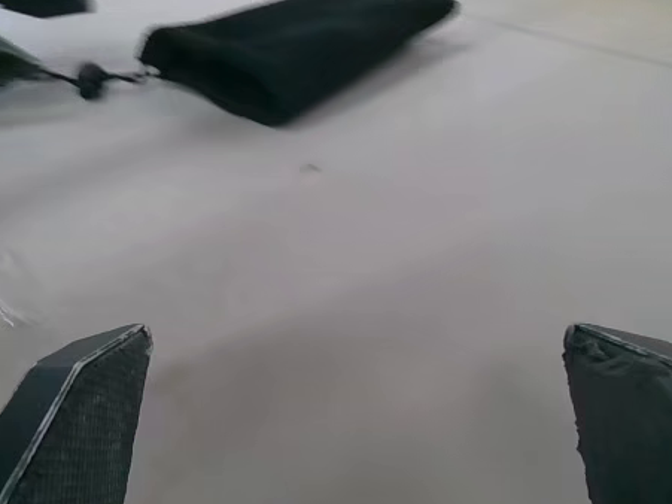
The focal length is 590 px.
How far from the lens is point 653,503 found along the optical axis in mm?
72

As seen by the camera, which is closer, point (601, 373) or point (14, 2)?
point (601, 373)

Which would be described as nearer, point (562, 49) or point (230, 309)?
point (230, 309)

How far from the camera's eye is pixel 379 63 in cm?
29.0

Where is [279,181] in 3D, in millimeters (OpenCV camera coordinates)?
(-20, -25, 209)

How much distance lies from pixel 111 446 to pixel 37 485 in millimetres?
20

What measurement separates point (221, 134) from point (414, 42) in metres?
0.13

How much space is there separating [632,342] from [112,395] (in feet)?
0.24

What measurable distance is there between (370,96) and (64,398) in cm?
22.3

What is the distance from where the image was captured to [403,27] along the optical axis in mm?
296

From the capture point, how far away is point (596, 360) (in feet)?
0.30

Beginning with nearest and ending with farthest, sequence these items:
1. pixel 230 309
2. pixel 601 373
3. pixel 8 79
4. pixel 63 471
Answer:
pixel 63 471 → pixel 601 373 → pixel 230 309 → pixel 8 79

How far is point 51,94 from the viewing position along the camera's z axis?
280 mm

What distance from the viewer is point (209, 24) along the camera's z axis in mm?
288

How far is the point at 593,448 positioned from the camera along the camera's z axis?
8.8 centimetres

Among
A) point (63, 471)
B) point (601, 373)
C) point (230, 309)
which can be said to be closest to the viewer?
point (63, 471)

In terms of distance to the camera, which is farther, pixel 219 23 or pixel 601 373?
pixel 219 23

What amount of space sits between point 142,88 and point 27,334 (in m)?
0.17

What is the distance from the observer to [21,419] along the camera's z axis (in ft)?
0.21

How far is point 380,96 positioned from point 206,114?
7.7 cm

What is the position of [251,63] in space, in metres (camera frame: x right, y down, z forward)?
(-0.036, -0.080, 0.250)

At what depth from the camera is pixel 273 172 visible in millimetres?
215

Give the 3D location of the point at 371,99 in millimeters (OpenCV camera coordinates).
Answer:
(15, -67, 263)
